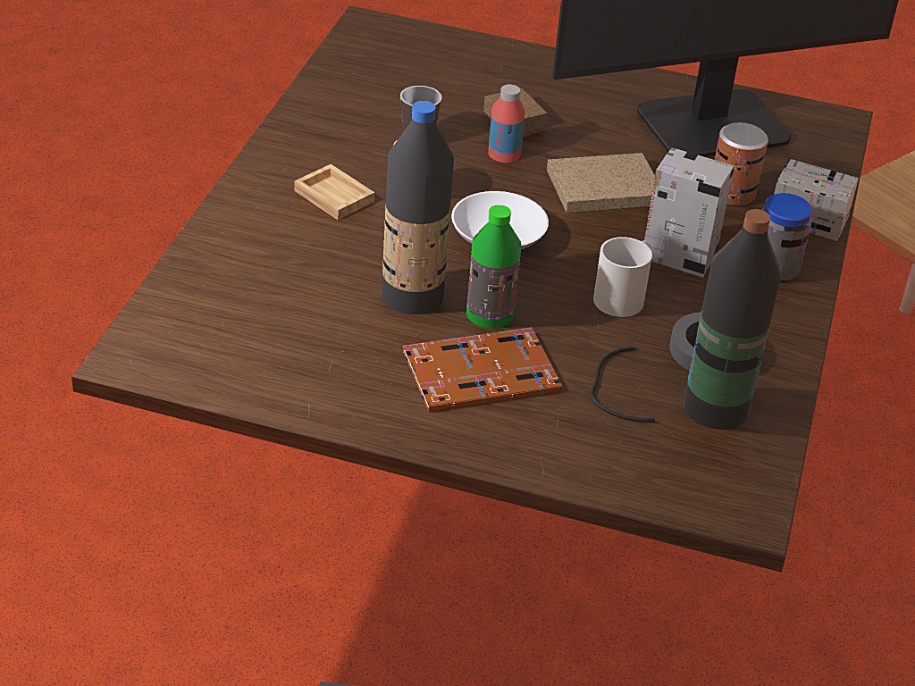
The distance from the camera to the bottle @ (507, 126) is 260 cm.
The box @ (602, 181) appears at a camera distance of 258 cm.
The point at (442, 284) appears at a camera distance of 233 cm.
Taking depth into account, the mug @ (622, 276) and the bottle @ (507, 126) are 41 cm apart.
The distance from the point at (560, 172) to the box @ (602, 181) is 7 cm.
